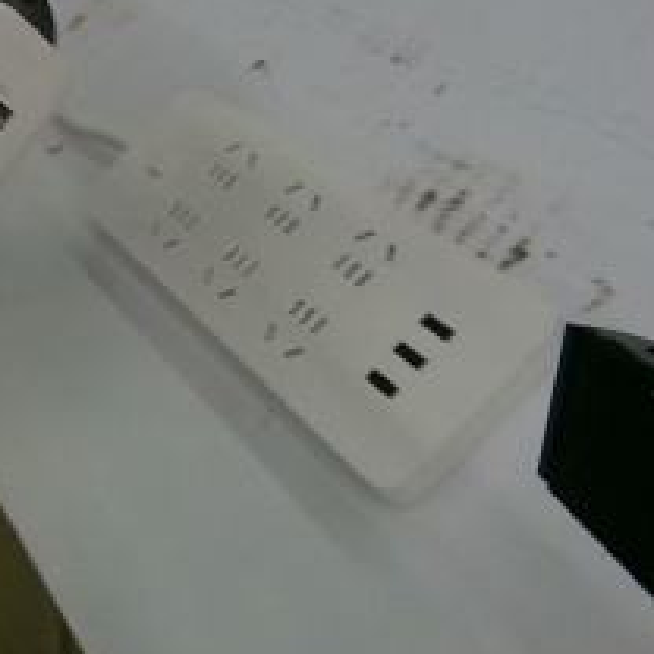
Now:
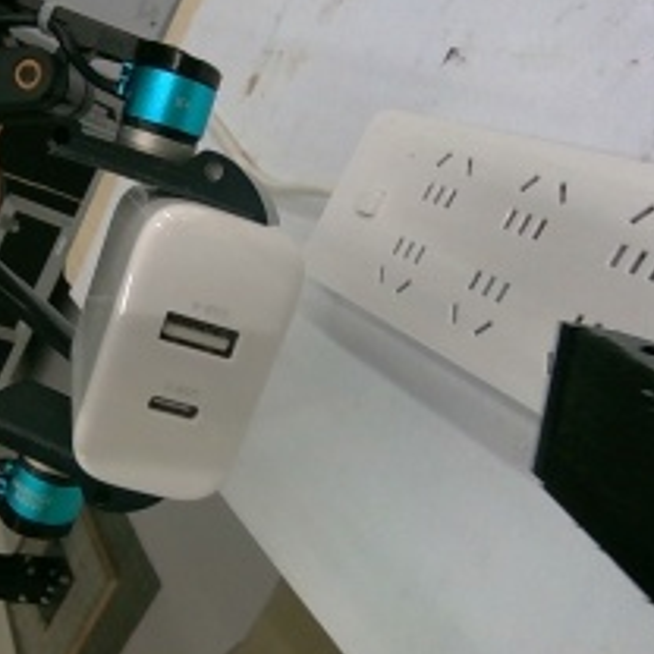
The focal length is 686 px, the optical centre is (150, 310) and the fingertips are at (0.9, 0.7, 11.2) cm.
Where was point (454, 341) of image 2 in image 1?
[201, 299]
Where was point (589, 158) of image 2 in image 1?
[338, 184]
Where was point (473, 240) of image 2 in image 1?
[238, 220]
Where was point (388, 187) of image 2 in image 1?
[180, 156]
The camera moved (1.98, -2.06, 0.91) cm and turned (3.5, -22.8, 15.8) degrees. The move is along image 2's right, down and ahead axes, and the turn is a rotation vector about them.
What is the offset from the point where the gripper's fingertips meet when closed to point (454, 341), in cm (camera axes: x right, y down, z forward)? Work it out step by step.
Same point in image 1: (201, 299)
Lens distortion: small
With the camera's turn undone = (201, 299) rotated by (-3.5, 22.8, -15.8) degrees = (497, 286)
Shift in y = 286 - 341 = -55 px
Pixels from centre = 286 - 310 = -24 px
Depth = (focal length * move down - pixels from centre * move ahead) / shift = (686 * (-2.06) - (-24) * 0.91) / (-55) = (-1413.16 - (-21.84)) / (-55) = -1391.32 / (-55) = 25.3 cm
Right of the camera = (x - centre x) * depth / focal length = (454 - 150) * 25.3 / 686 = 11.2 cm
Down from the camera = (y - centre y) * depth / focal length = (341 - 310) * 25.3 / 686 = 1.1 cm
Offset = (right, down, depth) - fingertips = (11.2, 1.1, 25.3) - (0.9, 0.7, 11.2) = (10.3, 0.4, 14.1) cm
Is that point where the fingertips would close? no
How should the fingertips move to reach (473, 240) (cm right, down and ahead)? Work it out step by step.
Same point in image 1: (238, 220)
Lens distortion: small
With the camera's turn undone = (238, 220) rotated by (-3.5, 22.8, -15.8) degrees = (514, 189)
Shift in y = 189 - 240 = -51 px
Pixels from centre = 189 - 310 = -121 px
Depth = (focal length * move down - pixels from centre * move ahead) / shift = (686 * (-2.06) - (-121) * 0.91) / (-51) = (-1413.16 - (-110.11)) / (-51) = -1303.05 / (-51) = 25.6 cm
Right of the camera = (x - centre x) * depth / focal length = (473 - 150) * 25.6 / 686 = 12.1 cm
Down from the camera = (y - centre y) * depth / focal length = (240 - 310) * 25.6 / 686 = -2.6 cm
Offset = (right, down, depth) - fingertips = (12.1, -2.6, 25.6) - (0.9, 0.7, 11.2) = (11.2, -3.3, 14.4) cm
Is that point where the fingertips would close? no
